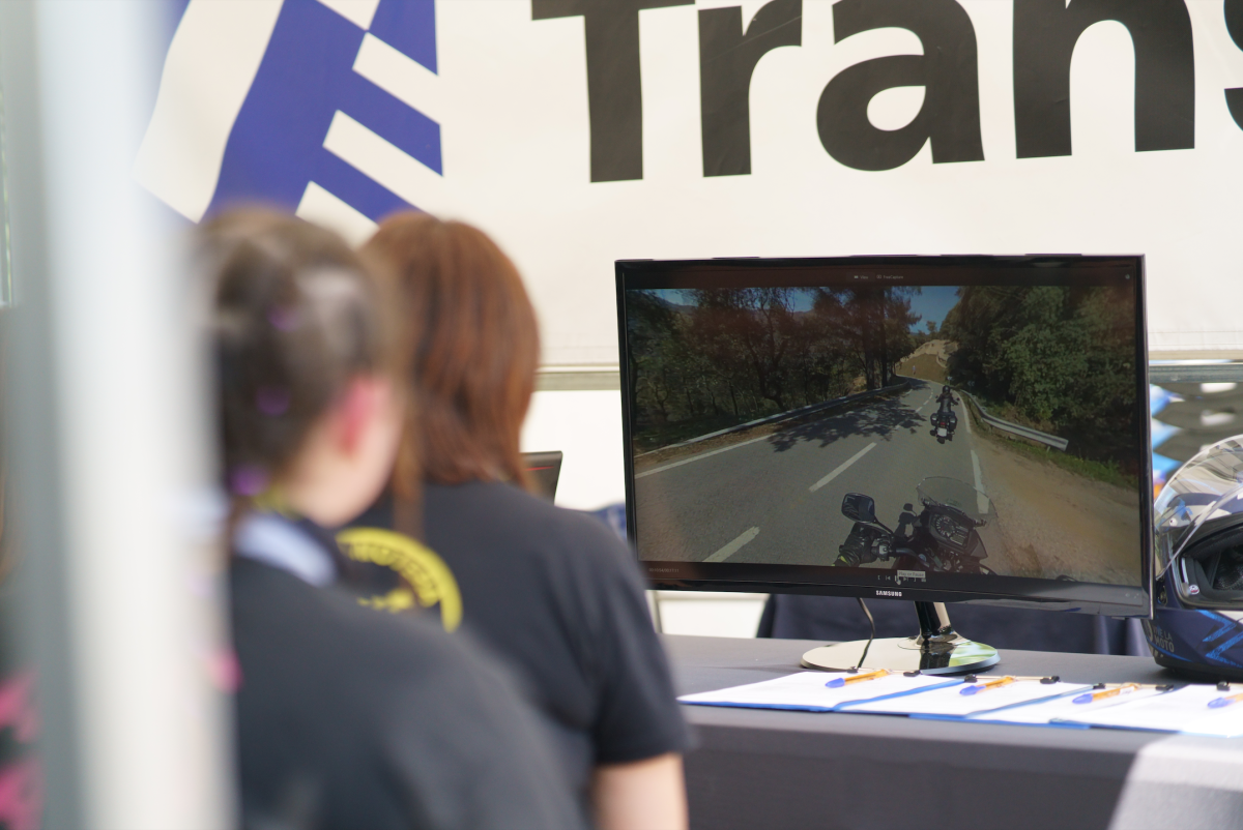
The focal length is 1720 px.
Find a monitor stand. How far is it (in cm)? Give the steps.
Pixel: (907, 650)
Endpoints: (803, 657), (992, 648)
Size in pixels = sqrt((992 - 803)^2 + (657 - 648)^2) = 189 px
Real size: about 20.4 cm
Distance = focal length * real size / size in pixels = 1720 * 20.4 / 189 = 185.7 cm
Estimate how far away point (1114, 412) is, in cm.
171.1
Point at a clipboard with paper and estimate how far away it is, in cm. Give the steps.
Pixel: (816, 691)
Endpoints: (677, 699), (961, 681)
Size in pixels = sqrt((961 - 677)^2 + (699 - 681)^2) = 285 px
Real size: about 28.1 cm
Distance = focal length * real size / size in pixels = 1720 * 28.1 / 285 = 169.6 cm
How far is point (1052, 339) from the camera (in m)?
1.720
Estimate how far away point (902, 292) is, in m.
1.774
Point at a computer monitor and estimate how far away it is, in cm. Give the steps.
Pixel: (893, 435)
Endpoints: (624, 409), (1146, 457)
Size in pixels = sqrt((1146 - 624)^2 + (457 - 409)^2) = 524 px
Real size: about 54.6 cm
Distance = focal length * real size / size in pixels = 1720 * 54.6 / 524 = 179.2 cm
